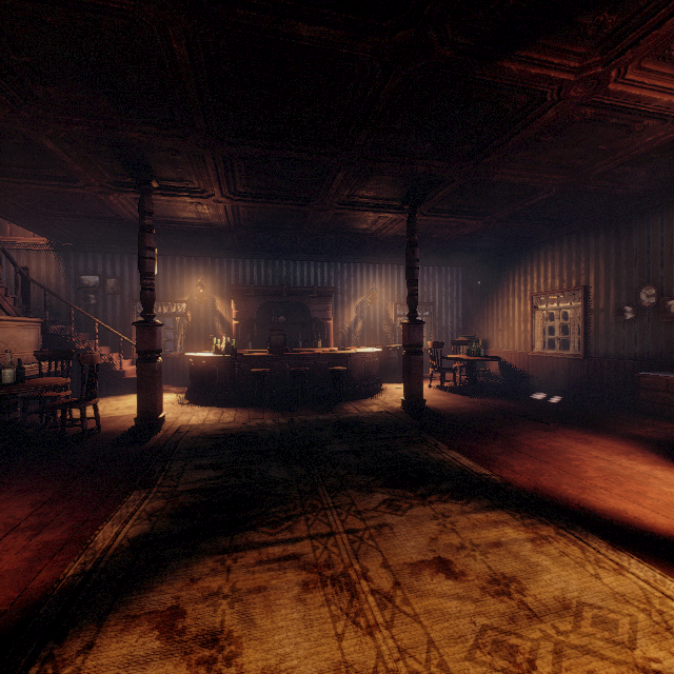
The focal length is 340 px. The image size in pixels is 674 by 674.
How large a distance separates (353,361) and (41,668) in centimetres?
705

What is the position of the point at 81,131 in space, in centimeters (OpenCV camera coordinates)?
(-310, -250, 409)

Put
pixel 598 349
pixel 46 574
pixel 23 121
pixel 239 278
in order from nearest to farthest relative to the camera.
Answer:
1. pixel 46 574
2. pixel 23 121
3. pixel 598 349
4. pixel 239 278

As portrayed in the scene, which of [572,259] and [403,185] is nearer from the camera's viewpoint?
[403,185]

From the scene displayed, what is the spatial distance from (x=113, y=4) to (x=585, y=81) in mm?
4239

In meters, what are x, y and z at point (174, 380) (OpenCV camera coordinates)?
(-4.77, 1.28, 9.88)

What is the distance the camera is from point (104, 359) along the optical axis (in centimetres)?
848

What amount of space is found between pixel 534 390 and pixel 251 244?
8.32 metres

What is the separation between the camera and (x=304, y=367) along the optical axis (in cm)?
794

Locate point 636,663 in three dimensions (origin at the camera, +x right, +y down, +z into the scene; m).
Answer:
(1.30, 1.42, 1.46)

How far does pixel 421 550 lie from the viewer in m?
2.22

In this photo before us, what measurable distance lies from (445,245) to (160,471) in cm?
902

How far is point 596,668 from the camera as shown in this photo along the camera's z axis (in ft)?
4.74

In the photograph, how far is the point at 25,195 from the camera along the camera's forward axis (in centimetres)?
596

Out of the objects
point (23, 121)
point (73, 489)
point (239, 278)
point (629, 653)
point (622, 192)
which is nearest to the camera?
point (629, 653)

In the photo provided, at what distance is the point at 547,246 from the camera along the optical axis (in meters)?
8.63

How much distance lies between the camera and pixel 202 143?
4.39 meters

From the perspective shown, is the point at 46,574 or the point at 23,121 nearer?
the point at 46,574

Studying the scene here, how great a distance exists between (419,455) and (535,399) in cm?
459

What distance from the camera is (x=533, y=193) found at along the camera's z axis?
611 cm

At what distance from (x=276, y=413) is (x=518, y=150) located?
18.3ft

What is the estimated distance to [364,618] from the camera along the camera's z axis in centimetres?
170

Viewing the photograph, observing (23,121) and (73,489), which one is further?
(23,121)
